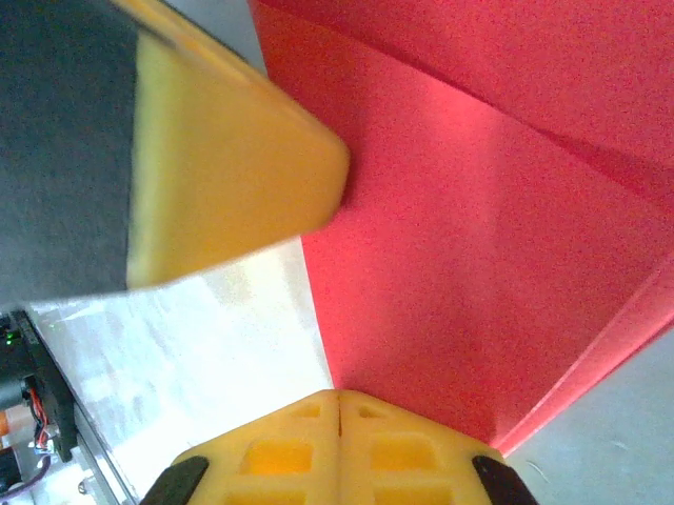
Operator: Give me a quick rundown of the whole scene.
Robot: A large folded or layered sheet covers much of the right side, next to a chunky block with a dark face at the upper left. Below the block is a bright, shiny pale surface, with some wiring and dark hardware at the lower left. A pair of ribbed fingers pokes in from the bottom edge.
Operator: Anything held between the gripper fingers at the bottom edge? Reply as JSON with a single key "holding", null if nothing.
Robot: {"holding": null}
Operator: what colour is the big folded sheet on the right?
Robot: Red
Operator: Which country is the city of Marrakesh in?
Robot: Marrakesh is in Morocco.
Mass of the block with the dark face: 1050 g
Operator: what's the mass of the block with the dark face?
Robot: 1050 g
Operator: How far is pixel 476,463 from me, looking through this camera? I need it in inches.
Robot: It's 2.4 in away.
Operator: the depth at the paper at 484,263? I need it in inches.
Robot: The camera is 2.6 in from the paper at 484,263.
